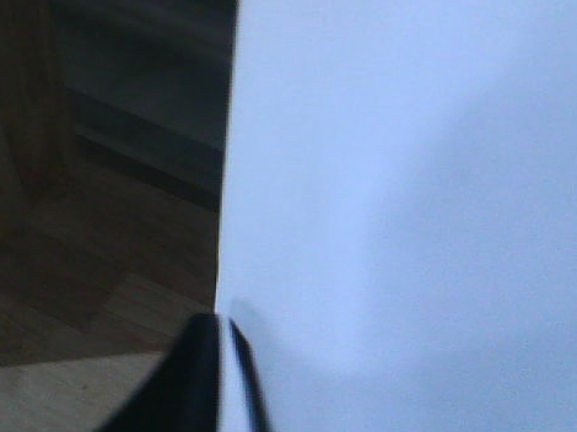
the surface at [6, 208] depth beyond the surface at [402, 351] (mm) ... 504
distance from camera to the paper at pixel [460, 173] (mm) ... 66
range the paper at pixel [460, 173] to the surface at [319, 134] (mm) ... 22
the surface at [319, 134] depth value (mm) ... 82
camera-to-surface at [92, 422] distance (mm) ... 508
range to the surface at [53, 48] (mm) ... 558
